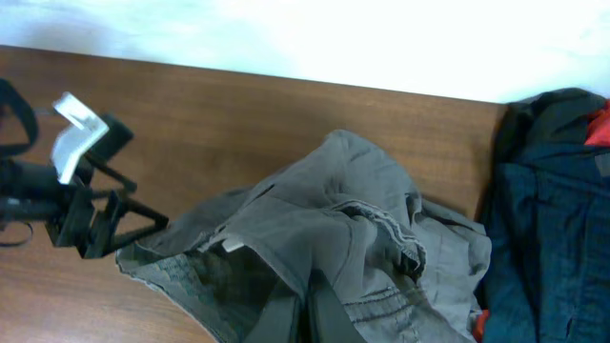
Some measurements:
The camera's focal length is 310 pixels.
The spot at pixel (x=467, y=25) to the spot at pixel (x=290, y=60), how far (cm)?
26.0 cm

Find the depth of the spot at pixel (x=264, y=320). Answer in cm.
6.2 cm

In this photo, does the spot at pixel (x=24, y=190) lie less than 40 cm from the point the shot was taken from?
yes

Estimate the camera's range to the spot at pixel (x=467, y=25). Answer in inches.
14.8 in

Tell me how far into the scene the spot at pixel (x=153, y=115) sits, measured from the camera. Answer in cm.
55.2 cm

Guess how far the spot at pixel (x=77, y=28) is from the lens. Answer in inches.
20.8 in

